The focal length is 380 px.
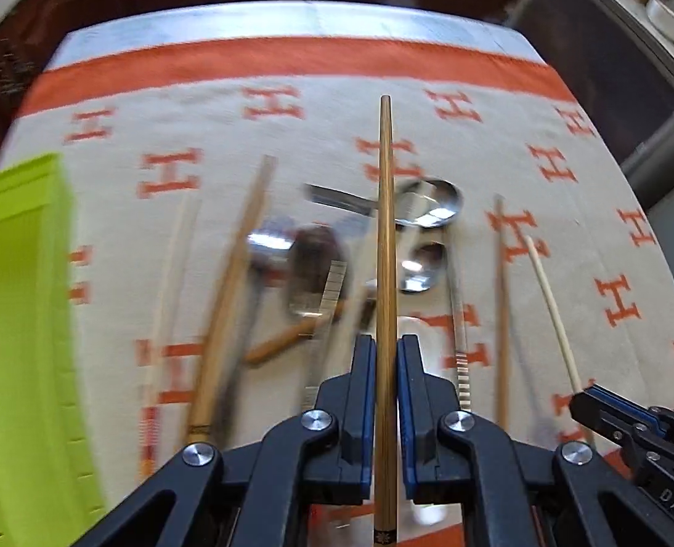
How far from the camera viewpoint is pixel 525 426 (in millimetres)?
214

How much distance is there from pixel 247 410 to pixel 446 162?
0.243m

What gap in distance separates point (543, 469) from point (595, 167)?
1.287ft

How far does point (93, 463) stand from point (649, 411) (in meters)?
0.326

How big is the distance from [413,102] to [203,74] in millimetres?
205

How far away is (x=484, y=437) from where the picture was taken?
7.1 centimetres

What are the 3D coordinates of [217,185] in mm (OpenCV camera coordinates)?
(-88, -63, 262)

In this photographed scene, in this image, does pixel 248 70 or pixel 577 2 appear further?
pixel 577 2

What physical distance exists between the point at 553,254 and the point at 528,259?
0.029m

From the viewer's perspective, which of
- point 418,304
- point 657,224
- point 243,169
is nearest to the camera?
point 418,304

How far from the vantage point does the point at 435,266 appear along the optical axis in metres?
0.242

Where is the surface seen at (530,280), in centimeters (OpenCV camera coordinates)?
(14.6, 0.7, 26.1)

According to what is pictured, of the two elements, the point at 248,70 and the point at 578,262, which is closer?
the point at 578,262

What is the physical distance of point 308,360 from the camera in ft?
0.721

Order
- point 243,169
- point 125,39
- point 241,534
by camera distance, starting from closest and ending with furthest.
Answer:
point 241,534, point 243,169, point 125,39

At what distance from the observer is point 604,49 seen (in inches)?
21.22

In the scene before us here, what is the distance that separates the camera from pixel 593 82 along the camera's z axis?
1.956 ft

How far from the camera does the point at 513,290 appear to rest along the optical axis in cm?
25.6

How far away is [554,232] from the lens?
0.283 meters

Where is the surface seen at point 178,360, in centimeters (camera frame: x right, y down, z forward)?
(-9.6, 5.3, 21.0)

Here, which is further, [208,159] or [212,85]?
[212,85]

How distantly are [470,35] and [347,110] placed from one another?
26.5 centimetres

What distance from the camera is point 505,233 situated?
0.905 ft
